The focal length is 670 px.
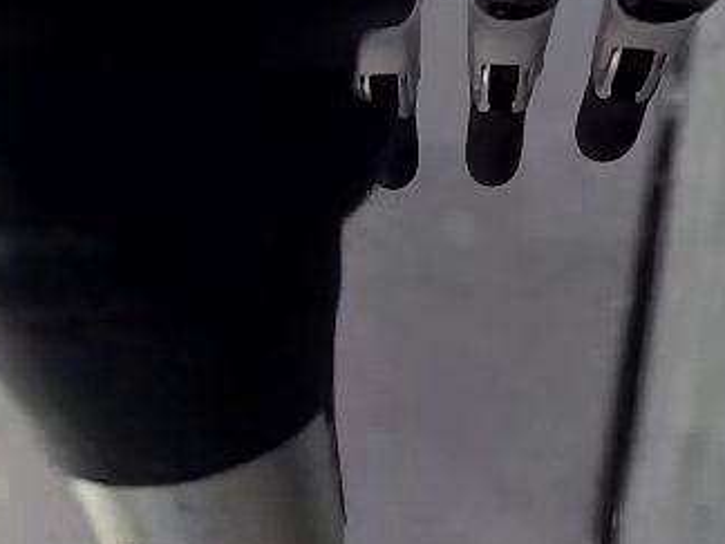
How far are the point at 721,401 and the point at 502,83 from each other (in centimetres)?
85.8

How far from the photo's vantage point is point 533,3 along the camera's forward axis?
0.148 m

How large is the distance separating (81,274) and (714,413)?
3.227 ft

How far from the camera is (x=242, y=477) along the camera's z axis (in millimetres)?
123

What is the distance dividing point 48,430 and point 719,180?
3.329ft

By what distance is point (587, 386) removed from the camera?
1145 mm

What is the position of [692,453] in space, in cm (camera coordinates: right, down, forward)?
(46.2, 25.3, 91.3)

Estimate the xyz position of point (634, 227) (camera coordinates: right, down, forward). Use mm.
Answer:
(435, -71, 1086)

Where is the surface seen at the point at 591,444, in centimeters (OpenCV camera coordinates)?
(38.9, 29.2, 111.3)

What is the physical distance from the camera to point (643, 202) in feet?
3.529

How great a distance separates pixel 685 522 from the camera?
903 mm

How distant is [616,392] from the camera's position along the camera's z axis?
3.528 feet

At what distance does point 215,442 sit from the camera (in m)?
0.090

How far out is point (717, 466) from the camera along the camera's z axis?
2.844ft

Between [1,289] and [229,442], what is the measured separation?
0.051m

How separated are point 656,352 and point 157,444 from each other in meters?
1.038

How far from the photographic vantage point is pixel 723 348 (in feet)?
2.915
